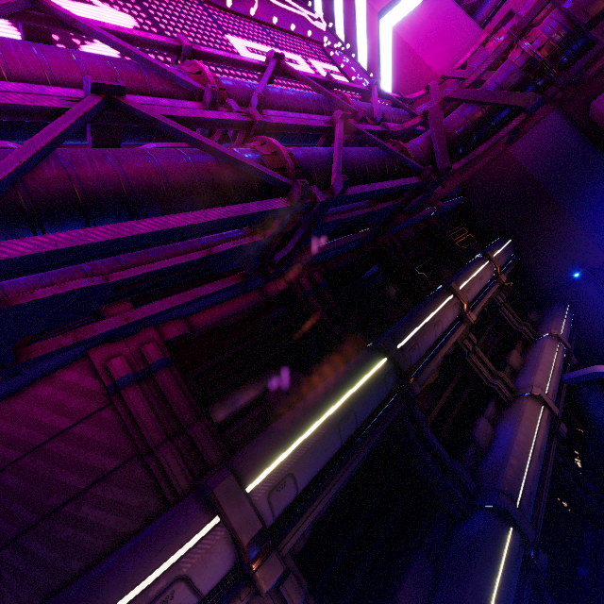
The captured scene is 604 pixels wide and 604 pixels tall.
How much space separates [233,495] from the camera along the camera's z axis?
4.55 meters

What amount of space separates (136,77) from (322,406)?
6.95 metres

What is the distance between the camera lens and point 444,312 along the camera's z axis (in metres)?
10.1

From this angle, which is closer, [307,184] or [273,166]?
[307,184]

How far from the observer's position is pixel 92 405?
525 cm

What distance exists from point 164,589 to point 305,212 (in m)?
5.75

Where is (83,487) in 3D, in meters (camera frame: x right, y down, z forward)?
(-3.51, 2.98, 4.85)

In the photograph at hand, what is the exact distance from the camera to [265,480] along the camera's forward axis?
4953 millimetres

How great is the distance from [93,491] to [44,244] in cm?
429

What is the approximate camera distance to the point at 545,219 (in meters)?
16.3

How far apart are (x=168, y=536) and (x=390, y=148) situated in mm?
8806

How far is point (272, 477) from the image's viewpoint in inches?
198

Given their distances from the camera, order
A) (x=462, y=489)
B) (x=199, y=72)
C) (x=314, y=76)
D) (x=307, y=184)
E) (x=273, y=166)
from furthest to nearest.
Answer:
(x=314, y=76), (x=462, y=489), (x=199, y=72), (x=273, y=166), (x=307, y=184)

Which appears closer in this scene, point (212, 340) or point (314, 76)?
point (212, 340)

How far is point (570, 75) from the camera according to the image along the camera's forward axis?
813 cm

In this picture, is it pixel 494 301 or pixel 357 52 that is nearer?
pixel 494 301

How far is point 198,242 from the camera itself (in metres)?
5.71

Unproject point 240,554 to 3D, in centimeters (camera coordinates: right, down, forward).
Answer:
(-89, 363, 435)

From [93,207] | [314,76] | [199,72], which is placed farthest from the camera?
[314,76]

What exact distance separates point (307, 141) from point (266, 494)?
351 inches

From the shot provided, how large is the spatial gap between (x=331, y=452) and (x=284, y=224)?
4.45m

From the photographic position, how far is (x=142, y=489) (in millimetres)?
5008

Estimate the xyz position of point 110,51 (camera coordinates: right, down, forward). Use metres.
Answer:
(-4.61, -6.04, 7.28)
